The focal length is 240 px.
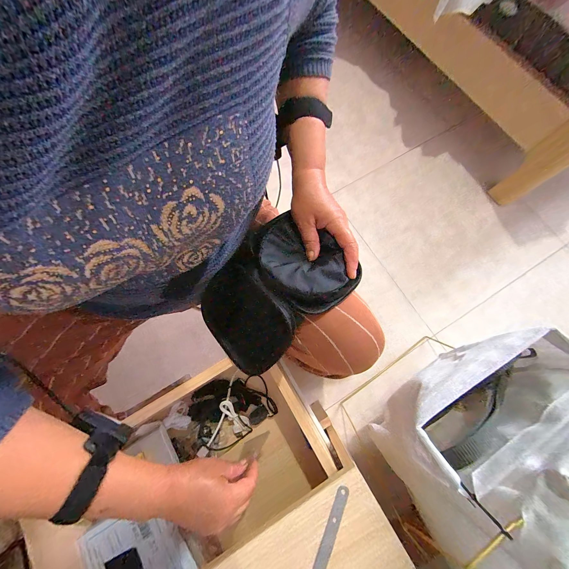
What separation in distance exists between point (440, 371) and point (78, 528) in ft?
2.029

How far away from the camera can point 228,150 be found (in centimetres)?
19.2

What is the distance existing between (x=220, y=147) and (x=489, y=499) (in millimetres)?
462

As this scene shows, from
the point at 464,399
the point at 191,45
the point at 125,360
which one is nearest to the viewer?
the point at 191,45

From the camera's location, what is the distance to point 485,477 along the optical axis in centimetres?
30.0

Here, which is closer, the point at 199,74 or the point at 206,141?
the point at 199,74

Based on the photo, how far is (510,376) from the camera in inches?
16.60

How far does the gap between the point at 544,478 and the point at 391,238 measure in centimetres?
89.2

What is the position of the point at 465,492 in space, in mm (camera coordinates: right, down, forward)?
(220, 253, 295)

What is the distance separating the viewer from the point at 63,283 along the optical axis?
0.178 meters

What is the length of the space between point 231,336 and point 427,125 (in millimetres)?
1123

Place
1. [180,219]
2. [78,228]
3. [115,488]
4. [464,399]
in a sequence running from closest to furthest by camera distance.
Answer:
[78,228]
[180,219]
[115,488]
[464,399]

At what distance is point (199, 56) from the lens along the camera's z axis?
15.1 cm

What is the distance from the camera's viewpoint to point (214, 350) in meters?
0.834

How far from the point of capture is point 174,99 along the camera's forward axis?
0.511ft

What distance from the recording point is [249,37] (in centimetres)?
16.4

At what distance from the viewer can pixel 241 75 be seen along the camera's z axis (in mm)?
174

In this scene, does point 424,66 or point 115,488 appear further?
point 424,66

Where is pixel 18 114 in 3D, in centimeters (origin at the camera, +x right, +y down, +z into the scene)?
(-13.5, -8.6, 12.3)

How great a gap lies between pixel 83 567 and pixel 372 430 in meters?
0.593

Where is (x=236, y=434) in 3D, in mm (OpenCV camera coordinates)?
(-90, 280, 453)

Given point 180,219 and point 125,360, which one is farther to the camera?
point 125,360
